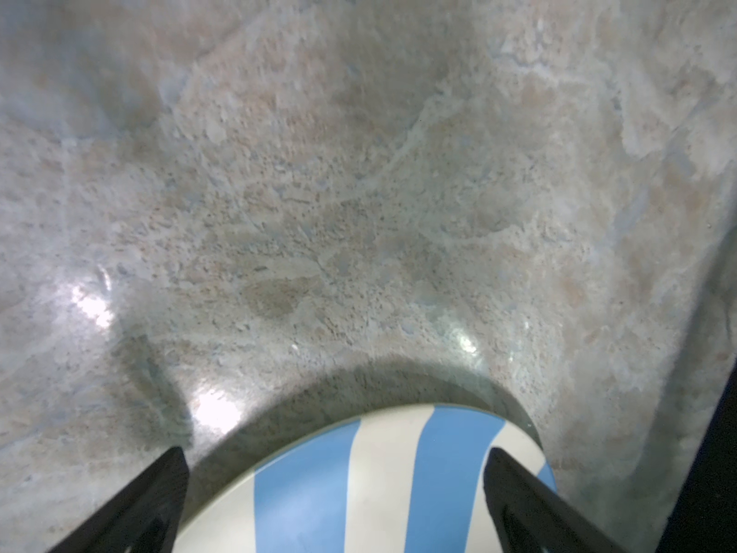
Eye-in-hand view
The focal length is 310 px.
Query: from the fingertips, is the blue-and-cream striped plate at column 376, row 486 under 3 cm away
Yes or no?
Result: no
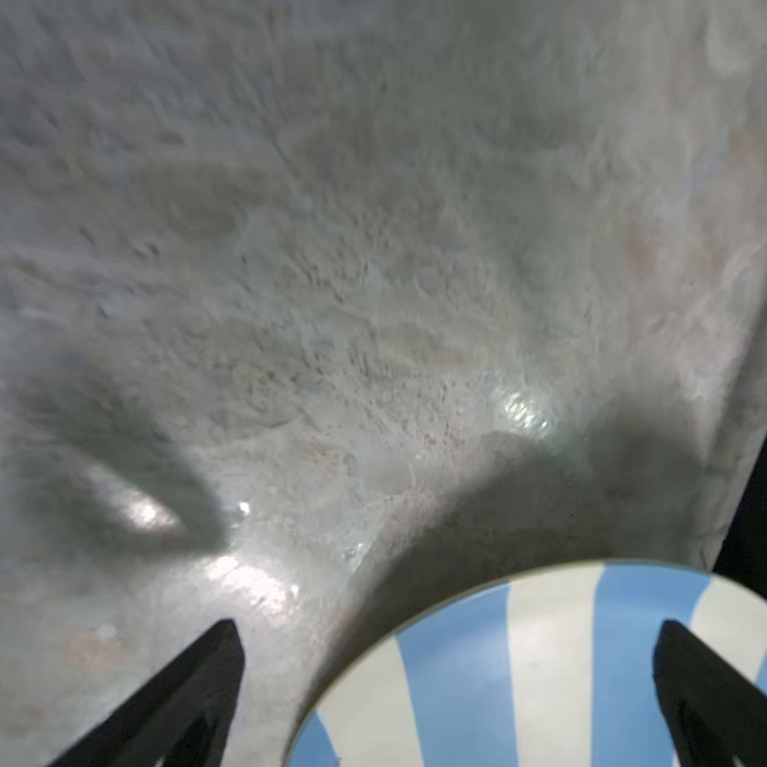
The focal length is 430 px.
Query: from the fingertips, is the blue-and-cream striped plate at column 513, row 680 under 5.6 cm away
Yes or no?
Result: no
